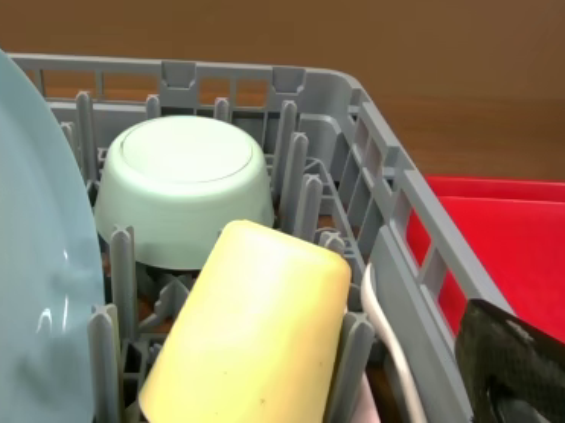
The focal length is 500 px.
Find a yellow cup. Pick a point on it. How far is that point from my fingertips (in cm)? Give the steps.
Where the fingertips would meet: at (217, 325), depth ≈ 9.5 cm
Yellow cup: at (242, 368), depth ≈ 17.0 cm
Forward = object depth − fingertip depth = 17.0 − 9.5 = 7.5 cm
Right of the fingertips ≈ 0.8 cm
Down from the fingertips ≈ 4.1 cm
Total distance = √(forward² + right² + down²) = √(7.5² + 0.8² + 4.1²) = 8.6 cm
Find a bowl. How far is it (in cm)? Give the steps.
Position in the image: (185, 172)
Opposite edges: (99, 192), (270, 192)
Span in the image = 270 − 99 = 171 px
True span ≈ 10.2 cm
Depth = focal length × true span ÷ span in the image = 500 × 10.2 ÷ 171 = 29.8 cm
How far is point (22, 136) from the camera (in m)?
0.23
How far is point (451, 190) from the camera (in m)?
0.44
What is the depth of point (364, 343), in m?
0.20
